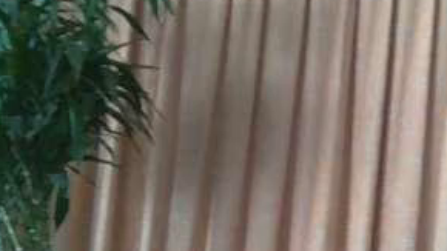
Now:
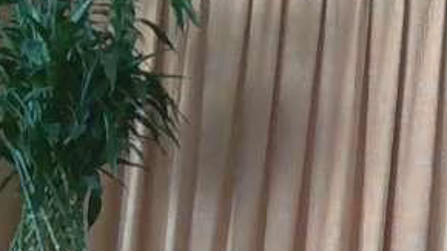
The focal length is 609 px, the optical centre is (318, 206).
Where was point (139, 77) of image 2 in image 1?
[109, 68]
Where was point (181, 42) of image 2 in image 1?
[156, 32]
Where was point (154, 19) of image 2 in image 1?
[127, 7]
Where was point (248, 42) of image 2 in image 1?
[229, 34]
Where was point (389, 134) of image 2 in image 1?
[376, 131]
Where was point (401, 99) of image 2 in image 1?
[389, 94]
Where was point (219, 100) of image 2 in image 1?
[198, 95]
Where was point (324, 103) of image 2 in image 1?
[308, 99]
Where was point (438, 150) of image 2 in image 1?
[428, 147]
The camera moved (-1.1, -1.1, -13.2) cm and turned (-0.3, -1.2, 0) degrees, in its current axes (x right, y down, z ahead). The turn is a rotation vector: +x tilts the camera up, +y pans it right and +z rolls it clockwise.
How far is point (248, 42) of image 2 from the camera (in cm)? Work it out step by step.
Same point in image 1: (229, 34)
Lens distortion: small
Corrected for the turn = (229, 34) rotated by (0.3, 1.2, 0) degrees = (242, 31)
Parallax in y = 31 - 42 = -11 px
Pixels from centre = 31 - 206 = -175 px
Depth = (focal length * move down - pixels from centre * move ahead) / parallax = (609 * (-1.1) - (-175) * (-13.2)) / (-11) = (-669.9 - 2310) / (-11) = -2979.9 / (-11) = 270.9 cm
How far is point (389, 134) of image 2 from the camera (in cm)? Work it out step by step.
Same point in image 1: (376, 131)
Lens distortion: small
Corrected for the turn = (376, 131) rotated by (0.3, 1.2, 0) degrees = (389, 128)
Parallax in y = 128 - 134 = -6 px, too small to triangulate
Estimated depth: about 256.2 cm
